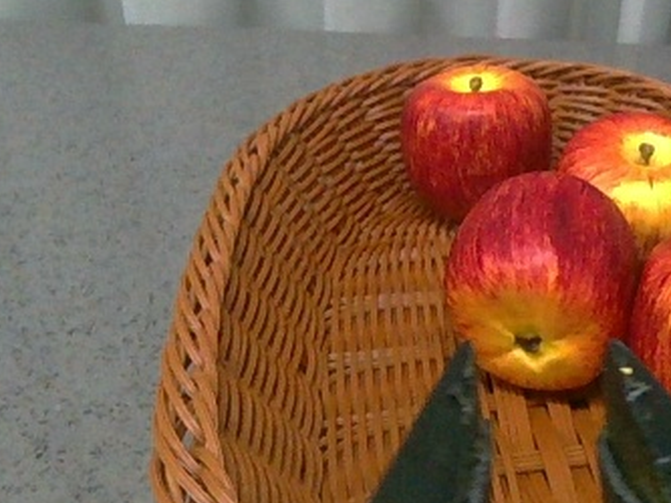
<question>Would a ruler show one of the apples as wider than 4.3 in?
A. No B. Yes</question>
<answer>A</answer>
<question>Report the depth value at the apples.
A. 10 in B. 6 in</question>
<answer>A</answer>
